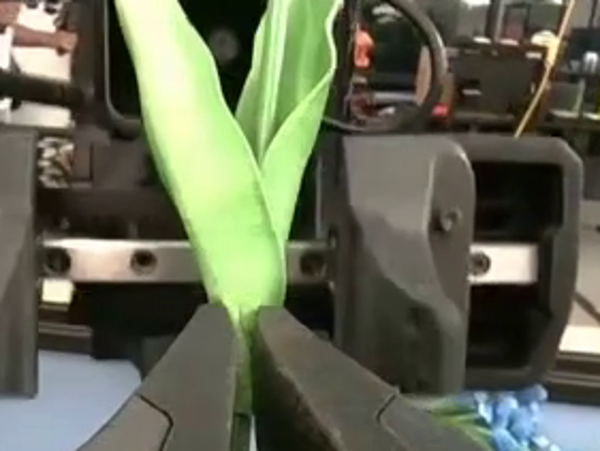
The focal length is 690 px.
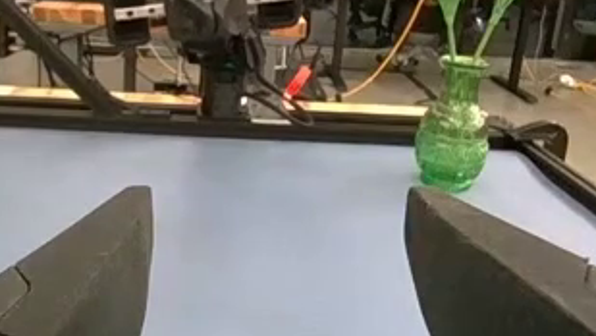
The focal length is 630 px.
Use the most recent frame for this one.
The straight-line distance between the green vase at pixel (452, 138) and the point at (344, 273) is 0.218 m.
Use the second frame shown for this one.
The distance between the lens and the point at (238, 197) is 0.604 m.
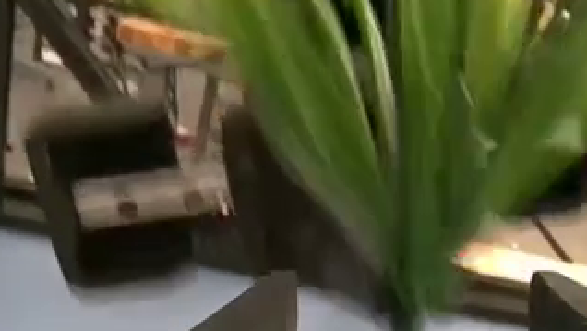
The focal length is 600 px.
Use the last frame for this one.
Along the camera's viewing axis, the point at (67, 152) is 0.185 m out.
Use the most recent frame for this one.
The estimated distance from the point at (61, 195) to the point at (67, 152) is 0.012 m.
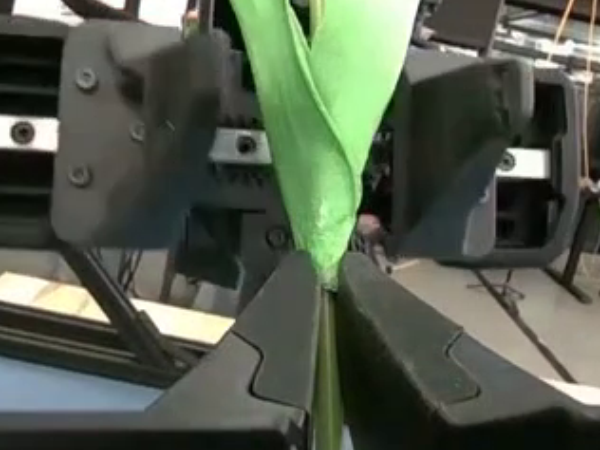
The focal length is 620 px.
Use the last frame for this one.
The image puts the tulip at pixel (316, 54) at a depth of 0.117 m.
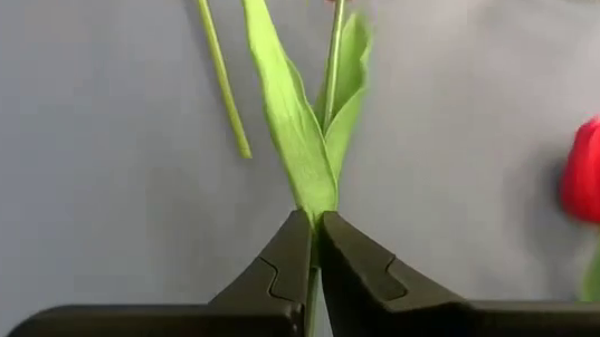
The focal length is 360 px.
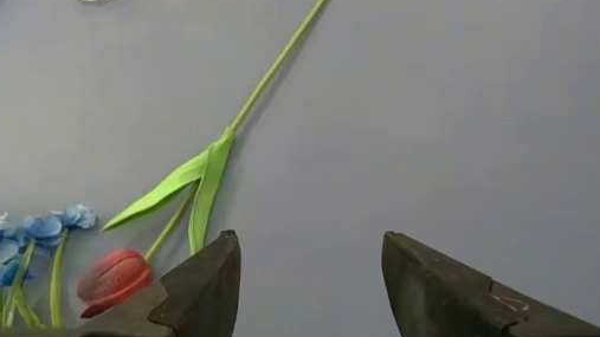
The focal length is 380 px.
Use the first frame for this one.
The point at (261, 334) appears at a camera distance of 0.096 m.
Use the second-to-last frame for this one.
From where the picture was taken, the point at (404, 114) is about 0.184 m away.
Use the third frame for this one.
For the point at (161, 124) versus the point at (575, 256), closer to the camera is the point at (161, 124).
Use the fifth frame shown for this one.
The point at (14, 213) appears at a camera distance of 0.147 m.
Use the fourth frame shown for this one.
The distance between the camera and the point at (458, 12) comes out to 4.529 m.
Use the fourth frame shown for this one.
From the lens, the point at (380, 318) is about 0.081 m away.
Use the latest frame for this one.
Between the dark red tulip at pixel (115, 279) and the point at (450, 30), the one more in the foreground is the dark red tulip at pixel (115, 279).
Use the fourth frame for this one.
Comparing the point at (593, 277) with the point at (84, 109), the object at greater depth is the point at (593, 277).
